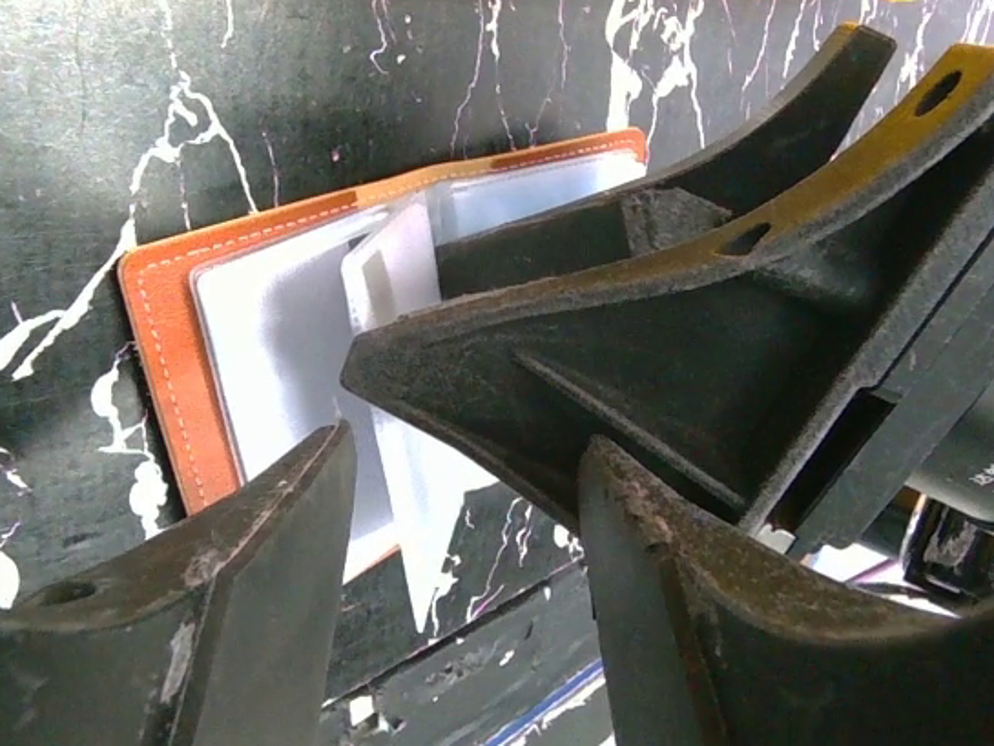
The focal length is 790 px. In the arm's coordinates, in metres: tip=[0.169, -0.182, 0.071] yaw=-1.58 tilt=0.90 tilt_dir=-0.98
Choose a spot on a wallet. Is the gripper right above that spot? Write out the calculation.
Wallet: pixel (252, 292)
Spot straight below the gripper: (444, 430)
Error right in the picture ≈ -0.007 m
Error up in the picture ≈ 0.017 m
Picture right, in the arm's axes = (cos(yaw), sin(yaw)) = (cos(-1.58), sin(-1.58)) = (-0.009, -1.000)
Picture up, in the arm's axes = (-sin(yaw), cos(yaw)) = (1.000, -0.009)
Move = error right × picture right + error up × picture up = -0.007 × (-0.009, -1.000) + 0.017 × (1.000, -0.009) = (0.017, 0.007) m
New position = tip + move = (0.169, -0.182) + (0.017, 0.007) = (0.186, -0.175) m
Distance to move = √(0.017² + 0.007²) = 0.018 m
Lined up (within 0.02 m)? 0.018 < 0.02, so yes
